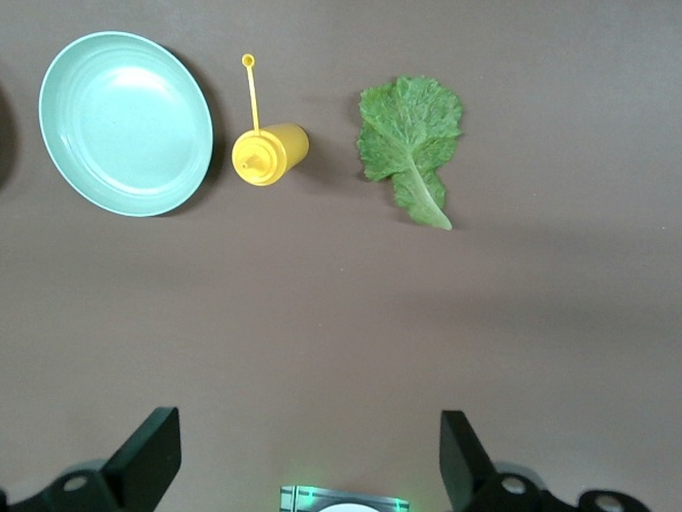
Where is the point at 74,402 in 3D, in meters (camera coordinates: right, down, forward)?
(-0.394, 0.216, 0.652)

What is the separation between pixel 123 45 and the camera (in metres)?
0.478

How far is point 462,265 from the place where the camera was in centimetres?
54.2

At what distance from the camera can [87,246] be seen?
57.2 cm

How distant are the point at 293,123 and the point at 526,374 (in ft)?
1.430

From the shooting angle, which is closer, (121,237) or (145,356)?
(121,237)

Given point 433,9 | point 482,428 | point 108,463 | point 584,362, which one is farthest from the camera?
point 482,428

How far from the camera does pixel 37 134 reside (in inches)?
20.90

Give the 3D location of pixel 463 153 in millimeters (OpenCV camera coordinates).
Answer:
(138, -116, 502)

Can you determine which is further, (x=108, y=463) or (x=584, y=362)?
(x=584, y=362)

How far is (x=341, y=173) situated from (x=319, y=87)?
0.098 m

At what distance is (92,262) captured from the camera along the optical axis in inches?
22.78

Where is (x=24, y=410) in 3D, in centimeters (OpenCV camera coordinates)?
(-47.5, 23.2, 66.2)

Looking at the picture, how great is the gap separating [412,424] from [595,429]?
25.0cm

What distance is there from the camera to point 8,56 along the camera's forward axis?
505mm

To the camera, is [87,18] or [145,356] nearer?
[87,18]

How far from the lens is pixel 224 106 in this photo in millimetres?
504

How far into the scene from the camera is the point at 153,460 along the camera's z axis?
129 mm

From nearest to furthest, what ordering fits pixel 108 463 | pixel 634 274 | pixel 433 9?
pixel 108 463 → pixel 433 9 → pixel 634 274

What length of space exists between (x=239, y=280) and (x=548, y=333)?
401 mm

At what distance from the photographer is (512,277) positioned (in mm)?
542

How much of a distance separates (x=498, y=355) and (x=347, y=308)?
208 millimetres

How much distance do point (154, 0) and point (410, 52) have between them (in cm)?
28.0
